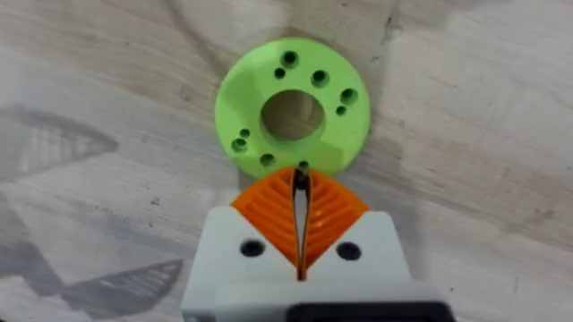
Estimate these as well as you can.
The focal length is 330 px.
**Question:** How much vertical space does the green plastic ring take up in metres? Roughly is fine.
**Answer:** around 0.03 m

